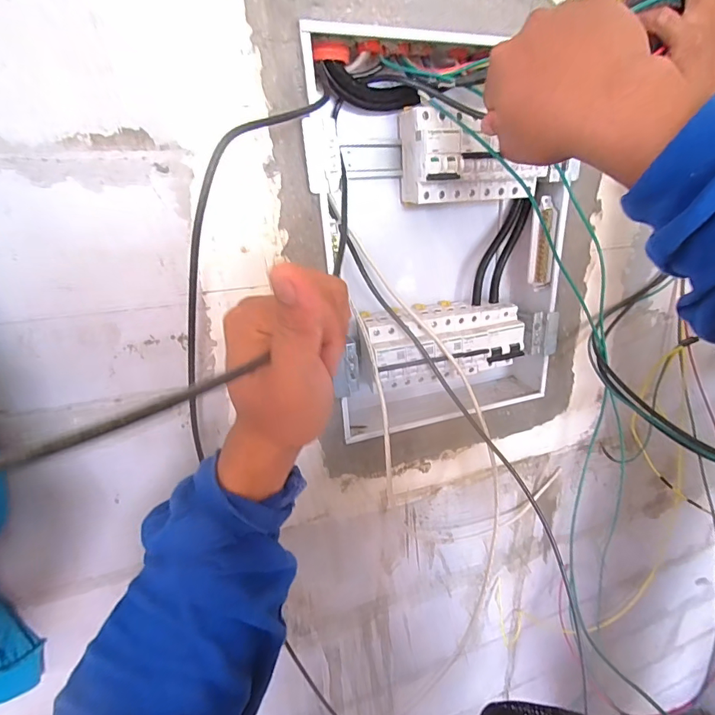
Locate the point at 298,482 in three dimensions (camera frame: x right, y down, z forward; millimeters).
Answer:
(-38, 87, 286)

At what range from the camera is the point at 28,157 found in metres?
0.337

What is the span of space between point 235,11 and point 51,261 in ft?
0.791

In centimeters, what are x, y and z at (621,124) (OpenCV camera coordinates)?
(14.8, -12.9, 22.2)

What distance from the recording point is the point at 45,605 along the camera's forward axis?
46.2 cm

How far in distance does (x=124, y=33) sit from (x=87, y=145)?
0.083 m

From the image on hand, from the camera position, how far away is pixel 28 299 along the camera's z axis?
36.6 centimetres

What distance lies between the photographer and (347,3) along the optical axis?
0.351 m

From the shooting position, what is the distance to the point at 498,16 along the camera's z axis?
380 millimetres

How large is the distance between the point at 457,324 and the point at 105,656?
1.370ft

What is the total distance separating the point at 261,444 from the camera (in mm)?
248

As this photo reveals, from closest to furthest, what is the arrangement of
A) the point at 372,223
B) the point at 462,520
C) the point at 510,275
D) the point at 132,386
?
the point at 132,386
the point at 372,223
the point at 510,275
the point at 462,520

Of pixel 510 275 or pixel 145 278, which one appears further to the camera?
pixel 510 275

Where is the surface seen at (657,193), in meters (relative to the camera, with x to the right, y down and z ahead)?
(0.171, -0.092, 0.222)

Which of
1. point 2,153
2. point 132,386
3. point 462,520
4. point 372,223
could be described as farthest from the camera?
point 462,520

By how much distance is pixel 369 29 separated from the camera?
360 millimetres

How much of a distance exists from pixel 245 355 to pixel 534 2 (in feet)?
1.403

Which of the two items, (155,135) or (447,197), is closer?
(155,135)

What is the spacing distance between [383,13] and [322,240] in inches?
7.48

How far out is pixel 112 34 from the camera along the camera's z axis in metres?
0.326

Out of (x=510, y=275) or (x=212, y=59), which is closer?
(x=212, y=59)

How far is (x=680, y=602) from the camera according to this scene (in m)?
0.911

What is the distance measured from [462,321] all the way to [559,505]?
0.381m
